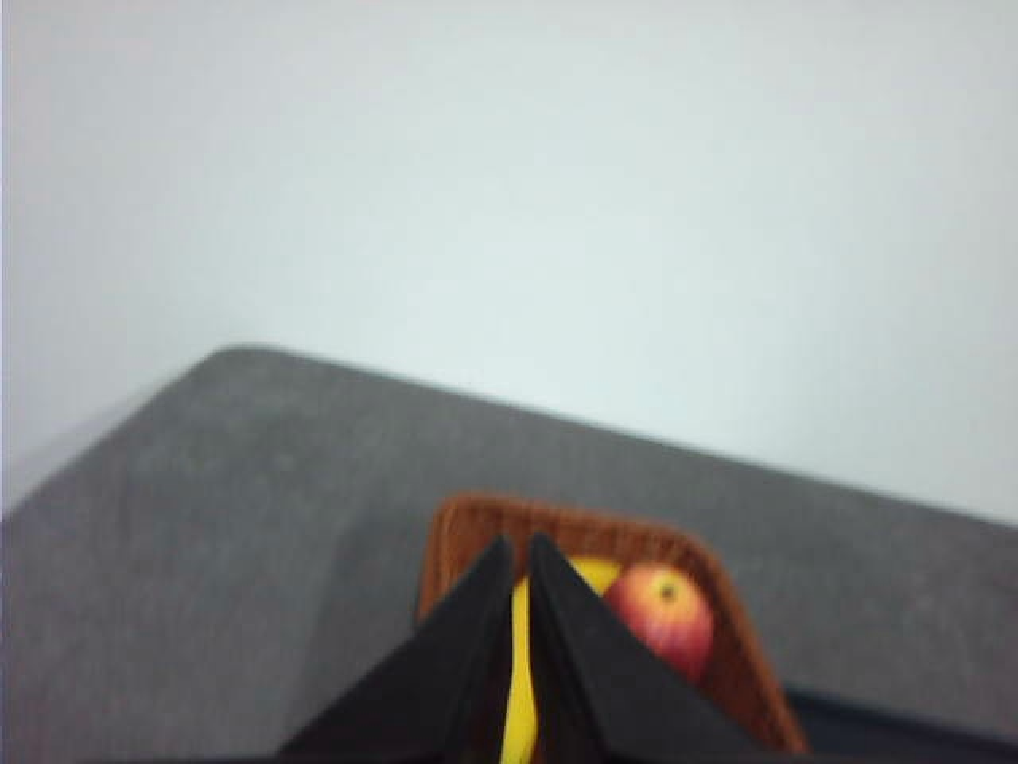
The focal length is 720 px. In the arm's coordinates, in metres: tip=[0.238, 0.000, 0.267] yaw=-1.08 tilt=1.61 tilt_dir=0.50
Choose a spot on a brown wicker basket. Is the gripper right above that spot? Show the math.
Brown wicker basket: at (740, 683)
Where the gripper would land: below the picture
Gap right in the picture: about 0.163 m
Gap up in the picture: about 0.217 m
Picture right, in the arm's axes = (cos(yaw), sin(yaw)) = (cos(-1.08), sin(-1.08)) = (0.471, -0.882)
Picture up, in the arm's axes = (-sin(yaw), cos(yaw)) = (0.882, 0.471)
Move = gap right * picture right + gap up * picture up = 0.163 * (0.471, -0.882) + 0.217 * (0.882, 0.471) = (0.268, -0.042) m
Goal = tip + move = (0.238, 0.000) + (0.268, -0.042) = (0.506, -0.042) m
Length of the move = sqrt(0.268^2 + (-0.042)^2) = 0.271 m
Lined up (within 0.02 m)? 0.271 >= 0.02, so no
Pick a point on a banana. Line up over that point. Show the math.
Banana: at (525, 736)
Where the gripper would land: below the picture
Gap right in the picture: about 0.046 m
Gap up in the picture: about 0.167 m
Picture right, in the arm's axes = (cos(yaw), sin(yaw)) = (cos(-1.08), sin(-1.08)) = (0.471, -0.882)
Picture up, in the arm's axes = (-sin(yaw), cos(yaw)) = (0.882, 0.471)
Move = gap right * picture right + gap up * picture up = 0.046 * (0.471, -0.882) + 0.167 * (0.882, 0.471) = (0.169, 0.038) m
Goal = tip + move = (0.238, 0.000) + (0.169, 0.038) = (0.407, 0.038) m
Length of the move = sqrt(0.169^2 + 0.038^2) = 0.173 m
Lined up before moving (within 0.02 m)? 0.173 >= 0.02, so no
